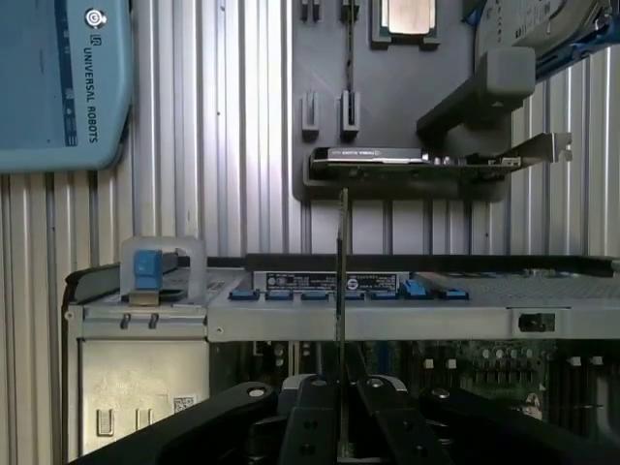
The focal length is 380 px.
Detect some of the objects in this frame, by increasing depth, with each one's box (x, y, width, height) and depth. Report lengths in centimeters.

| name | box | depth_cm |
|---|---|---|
| open metal server chassis | [63, 255, 557, 203] | 19.4 |
| gray plastic holder tray | [288, 0, 223, 201] | 35.6 |

